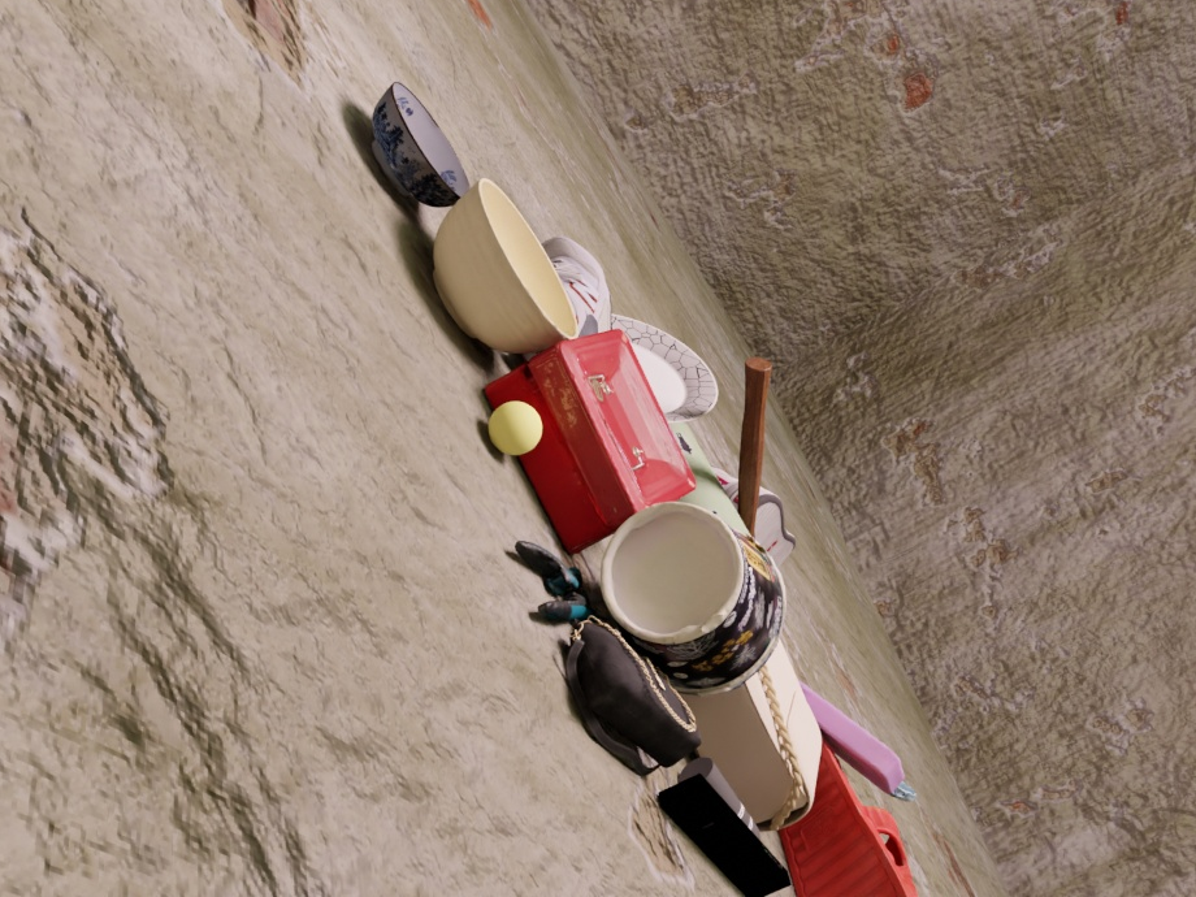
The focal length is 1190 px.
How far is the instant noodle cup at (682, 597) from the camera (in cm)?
88.5
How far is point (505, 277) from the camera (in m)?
0.939
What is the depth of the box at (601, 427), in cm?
97.0
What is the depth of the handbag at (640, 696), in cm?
81.7
